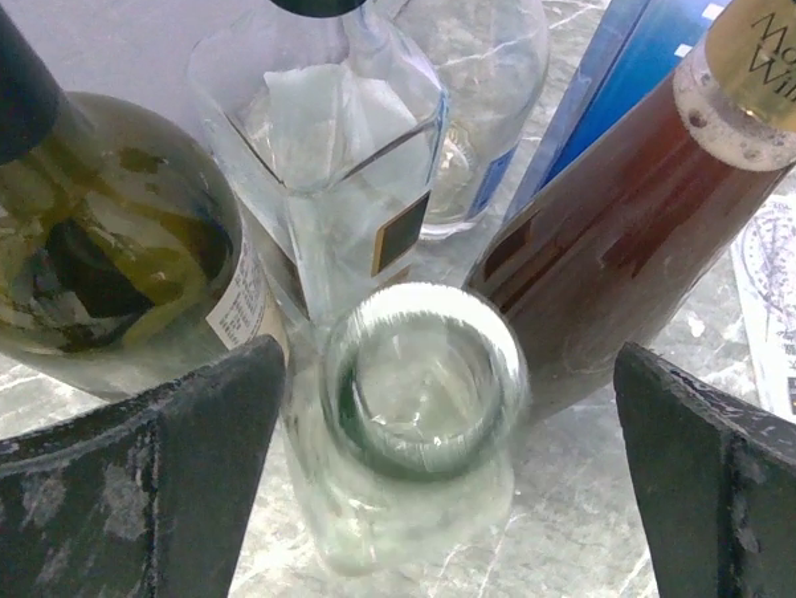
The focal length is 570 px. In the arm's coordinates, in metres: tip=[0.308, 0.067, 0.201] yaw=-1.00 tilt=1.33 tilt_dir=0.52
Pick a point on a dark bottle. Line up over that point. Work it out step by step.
Dark bottle: pixel (587, 272)
Spot straight below the gripper: (386, 455)
Error right in the picture ~ 0.036 m
Error up in the picture ~ 0.021 m
Picture right, in the arm's axes = (cos(yaw), sin(yaw)) = (cos(-1.00), sin(-1.00)) = (0.540, -0.841)
Picture up, in the arm's axes = (-sin(yaw), cos(yaw)) = (0.841, 0.540)
Move = error right * picture right + error up * picture up = 0.036 * (0.540, -0.841) + 0.021 * (0.841, 0.540) = (0.037, -0.019) m
Goal = tip + move = (0.308, 0.067) + (0.037, -0.019) = (0.345, 0.048) m
Length of the move = sqrt(0.037**2 + (-0.019)**2) = 0.042 m
Lined up before moving (within 0.02 m)? 0.042 >= 0.02, so no
